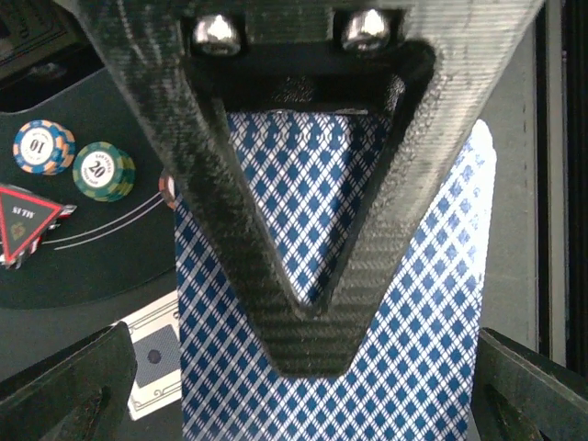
Question: Which of pixel (164, 395) and pixel (300, 263) is at the front, depth-wise?
Answer: Pixel (300, 263).

Question: Can you tell how far pixel (188, 426) is from the camera?
Answer: Approximately 8 centimeters.

Question: Who is nearer to the camera, pixel (538, 313) or pixel (339, 212)?
Answer: Pixel (339, 212).

Question: Please compute the straight-line distance between pixel (438, 381) and pixel (339, 212).
Answer: Approximately 4 centimeters.

Question: What distance separates pixel (438, 381) from the camera?
Answer: Approximately 8 centimeters.

Question: How far is pixel (259, 307) from me, looking through this camera?
Answer: Approximately 6 centimeters.

